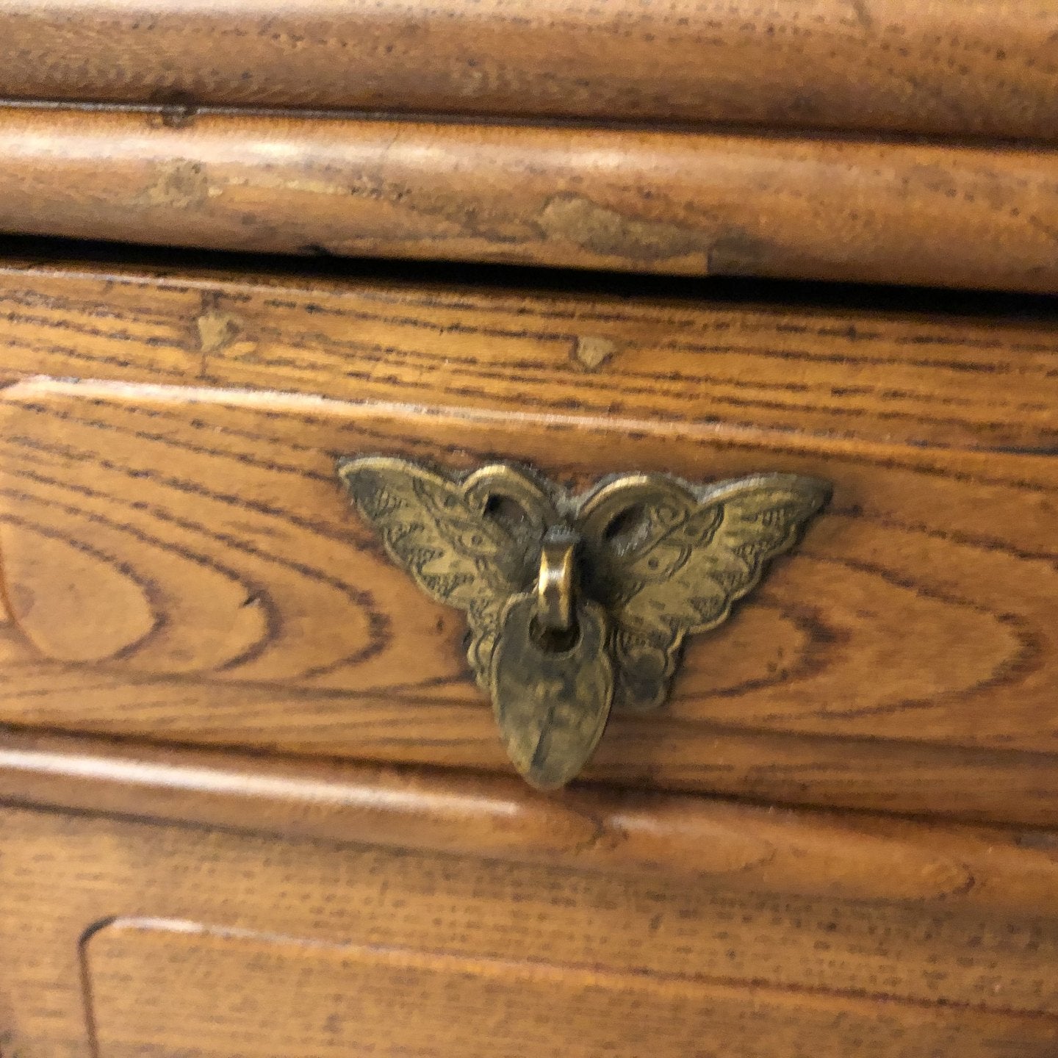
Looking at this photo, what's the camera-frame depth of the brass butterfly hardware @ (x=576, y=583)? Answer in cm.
21.0 cm
